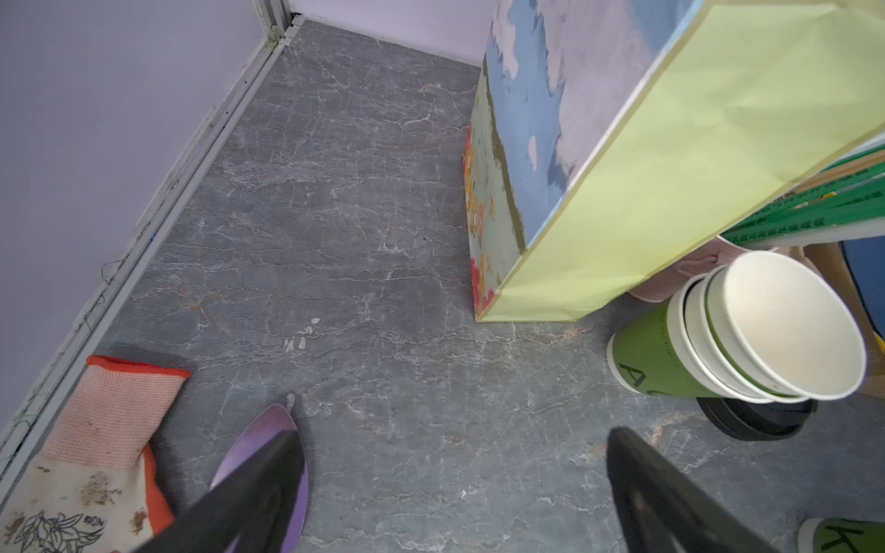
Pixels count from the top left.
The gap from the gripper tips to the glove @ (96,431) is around 29cm.
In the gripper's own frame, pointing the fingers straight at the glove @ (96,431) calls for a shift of 25cm left and 11cm down.
